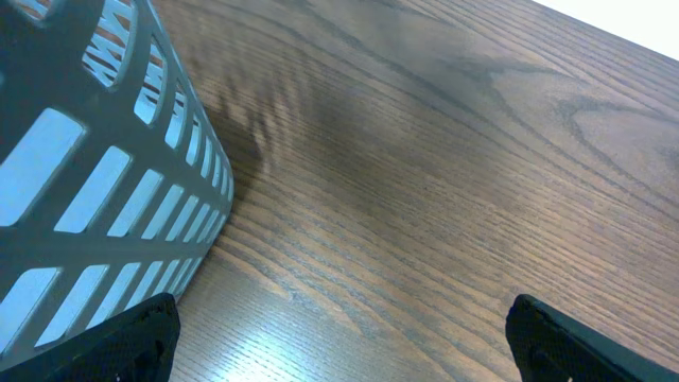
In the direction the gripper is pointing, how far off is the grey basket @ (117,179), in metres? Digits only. 0.019
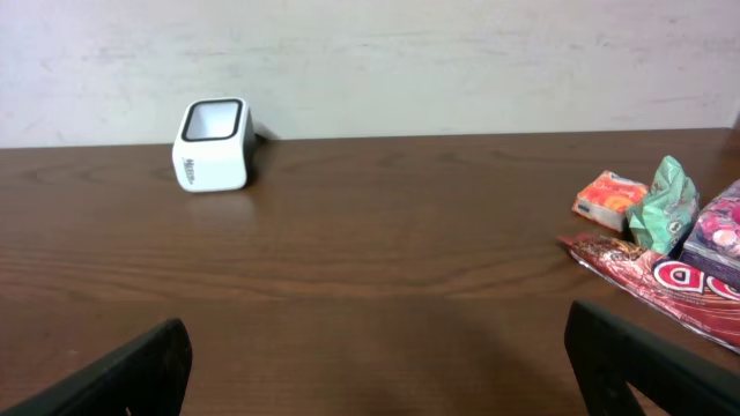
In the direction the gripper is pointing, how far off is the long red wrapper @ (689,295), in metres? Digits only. 0.162
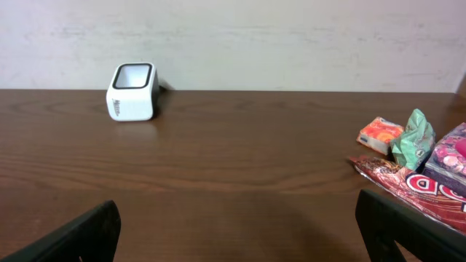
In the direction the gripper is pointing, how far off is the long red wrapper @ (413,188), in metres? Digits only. 0.172
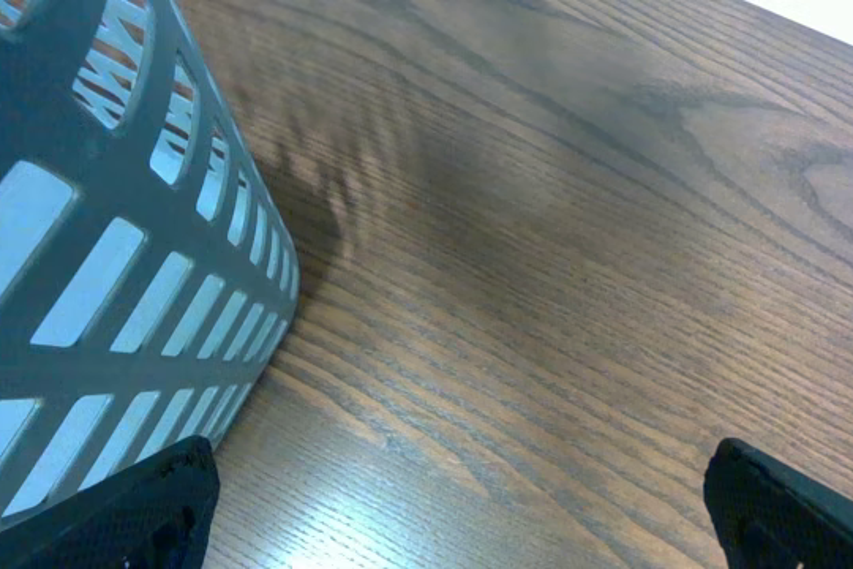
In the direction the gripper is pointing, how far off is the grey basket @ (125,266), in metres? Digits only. 0.019
